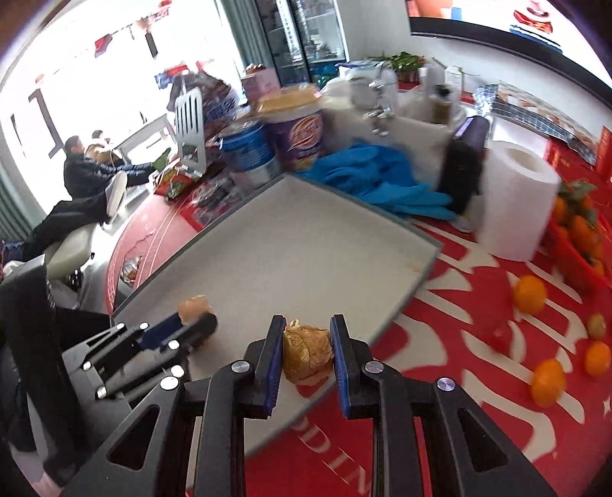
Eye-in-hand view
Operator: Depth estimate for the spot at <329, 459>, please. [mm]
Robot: 121 mm
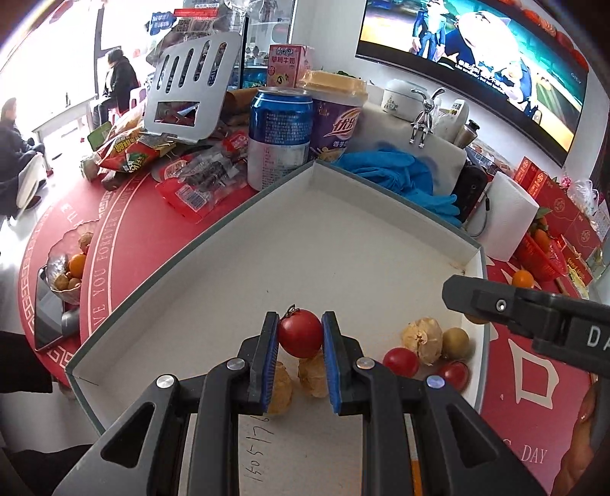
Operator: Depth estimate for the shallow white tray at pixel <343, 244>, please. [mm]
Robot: 205 mm
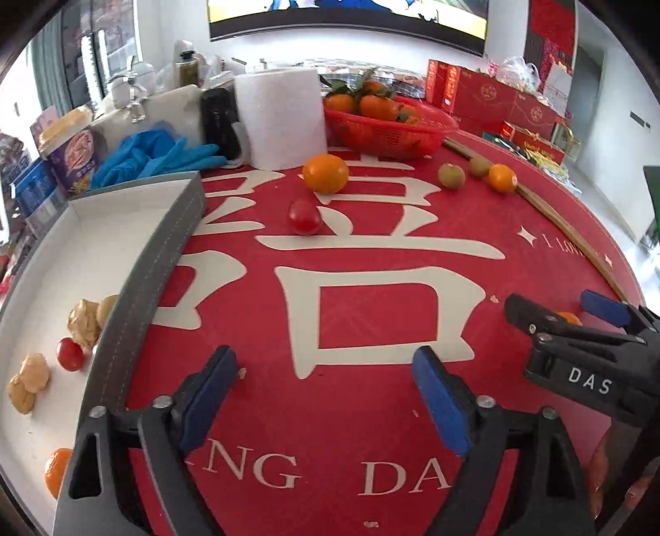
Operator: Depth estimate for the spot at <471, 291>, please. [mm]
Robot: 146 mm
